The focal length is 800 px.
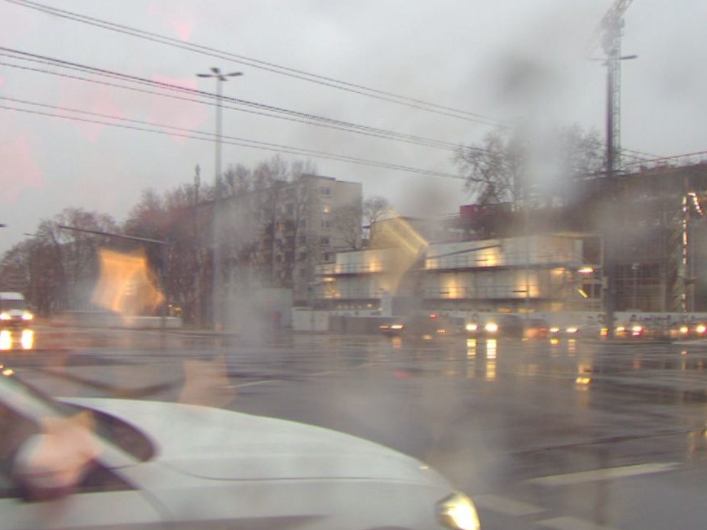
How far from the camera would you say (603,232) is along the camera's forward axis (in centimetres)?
4410

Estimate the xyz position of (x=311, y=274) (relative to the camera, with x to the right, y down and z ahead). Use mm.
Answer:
(-3060, 671, 57046)

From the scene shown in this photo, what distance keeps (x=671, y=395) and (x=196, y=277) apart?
81.1ft

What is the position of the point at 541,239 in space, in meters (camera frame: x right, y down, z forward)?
(16.29, -2.11, 73.37)

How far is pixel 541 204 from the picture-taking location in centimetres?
8201

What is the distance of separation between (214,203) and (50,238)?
93.6 ft

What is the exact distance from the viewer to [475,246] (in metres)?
78.2

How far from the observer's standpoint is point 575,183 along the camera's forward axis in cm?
8293

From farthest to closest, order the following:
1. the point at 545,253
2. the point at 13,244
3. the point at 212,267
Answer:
1. the point at 545,253
2. the point at 212,267
3. the point at 13,244

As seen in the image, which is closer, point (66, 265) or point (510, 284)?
point (66, 265)

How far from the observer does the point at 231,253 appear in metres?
43.6

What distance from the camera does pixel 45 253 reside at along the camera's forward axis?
16.4 m

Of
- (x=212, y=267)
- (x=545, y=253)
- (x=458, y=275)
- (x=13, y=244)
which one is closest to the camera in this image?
(x=13, y=244)

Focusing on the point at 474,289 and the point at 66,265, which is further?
the point at 474,289

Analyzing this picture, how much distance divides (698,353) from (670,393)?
260 inches

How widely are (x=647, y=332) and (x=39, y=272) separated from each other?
3731 cm

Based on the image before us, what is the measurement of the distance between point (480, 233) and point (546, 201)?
29.0 ft

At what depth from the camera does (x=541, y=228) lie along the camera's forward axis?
2896 inches

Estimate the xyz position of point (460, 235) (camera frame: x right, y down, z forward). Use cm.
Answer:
(1013, -270, 7989)

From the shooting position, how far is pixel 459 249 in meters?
79.6

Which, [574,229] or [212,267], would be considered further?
[574,229]

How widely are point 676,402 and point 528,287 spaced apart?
3204 centimetres

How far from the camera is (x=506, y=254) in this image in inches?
2960
